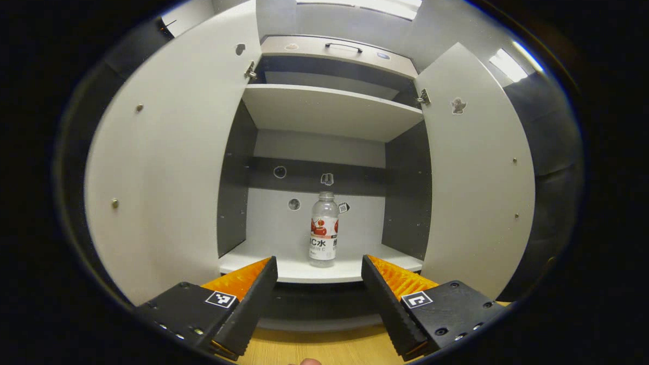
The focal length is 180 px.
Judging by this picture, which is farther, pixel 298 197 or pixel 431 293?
pixel 298 197

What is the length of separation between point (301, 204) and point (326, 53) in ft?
1.646

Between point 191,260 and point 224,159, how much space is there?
0.690 ft

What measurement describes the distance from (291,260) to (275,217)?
0.176 meters

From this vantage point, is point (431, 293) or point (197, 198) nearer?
point (431, 293)

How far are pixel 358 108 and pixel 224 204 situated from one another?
1.273ft

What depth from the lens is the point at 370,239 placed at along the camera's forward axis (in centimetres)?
55.2

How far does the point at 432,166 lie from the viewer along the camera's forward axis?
0.335m

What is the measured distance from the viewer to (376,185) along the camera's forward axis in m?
0.569

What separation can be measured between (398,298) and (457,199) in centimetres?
27.3

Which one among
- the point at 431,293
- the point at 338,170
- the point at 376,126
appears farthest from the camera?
the point at 338,170

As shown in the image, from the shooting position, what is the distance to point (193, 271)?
0.487ft

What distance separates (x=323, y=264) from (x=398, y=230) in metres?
0.256

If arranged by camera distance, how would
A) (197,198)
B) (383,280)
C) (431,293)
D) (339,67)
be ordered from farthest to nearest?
(339,67) → (197,198) → (383,280) → (431,293)

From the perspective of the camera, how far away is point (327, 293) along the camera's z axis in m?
0.453

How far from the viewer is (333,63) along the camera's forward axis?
368 mm

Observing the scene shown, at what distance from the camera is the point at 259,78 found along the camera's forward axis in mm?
371

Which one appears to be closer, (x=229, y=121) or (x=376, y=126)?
(x=229, y=121)

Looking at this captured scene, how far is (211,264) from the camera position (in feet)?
0.676

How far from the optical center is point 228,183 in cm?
31.3

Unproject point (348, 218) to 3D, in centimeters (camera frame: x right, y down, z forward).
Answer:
(7.6, 13.2, 54.1)

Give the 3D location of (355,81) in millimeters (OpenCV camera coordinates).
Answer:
(96, -348, 436)

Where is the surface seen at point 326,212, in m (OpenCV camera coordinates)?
(0.005, 0.070, 0.354)
